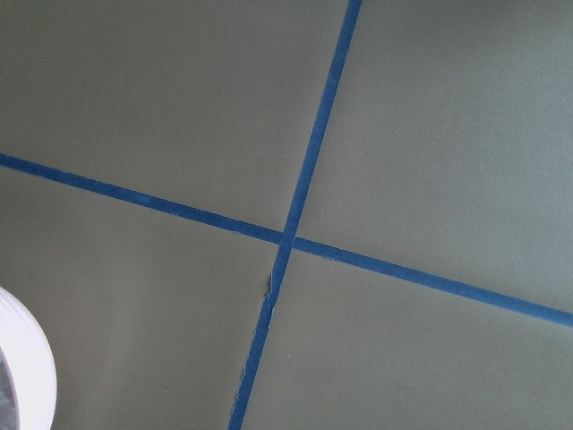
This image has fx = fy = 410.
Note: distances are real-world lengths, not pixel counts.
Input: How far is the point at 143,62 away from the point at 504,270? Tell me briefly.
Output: Around 33.3 centimetres, point to point.
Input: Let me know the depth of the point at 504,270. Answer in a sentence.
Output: The camera is 32.3 centimetres from the point at 504,270.
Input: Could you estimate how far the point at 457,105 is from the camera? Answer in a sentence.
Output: It's 32.7 centimetres away.
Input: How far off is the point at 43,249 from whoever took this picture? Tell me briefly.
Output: Maybe 33.9 centimetres.
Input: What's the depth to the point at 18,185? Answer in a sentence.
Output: It's roughly 34.2 centimetres from the lens.
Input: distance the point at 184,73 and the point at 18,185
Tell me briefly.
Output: Around 16.7 centimetres.
